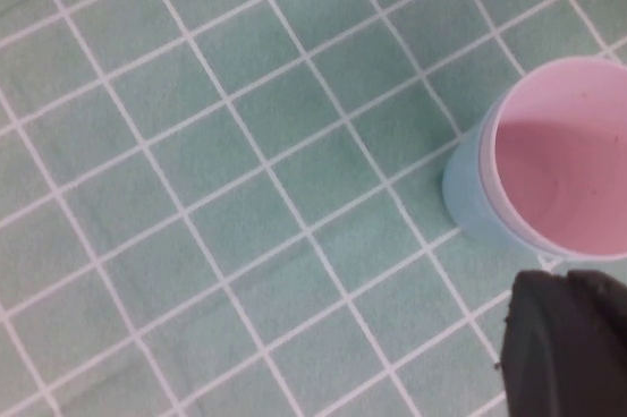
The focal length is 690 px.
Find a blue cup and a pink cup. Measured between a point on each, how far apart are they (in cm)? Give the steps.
Blue cup: pixel (467, 202), depth ≈ 28.3 cm
Pink cup: pixel (578, 162), depth ≈ 30.3 cm
Gap in the image plane ≈ 5.5 cm
Depth gap = 30.3 - 28.3 = 2.0 cm
Distance = √(gap in the image plane² + depth gap²) = √(5.5² + 2.0²) = 5.9 cm
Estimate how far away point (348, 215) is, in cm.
32.2
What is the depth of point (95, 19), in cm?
33.4
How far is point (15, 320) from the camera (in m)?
0.308
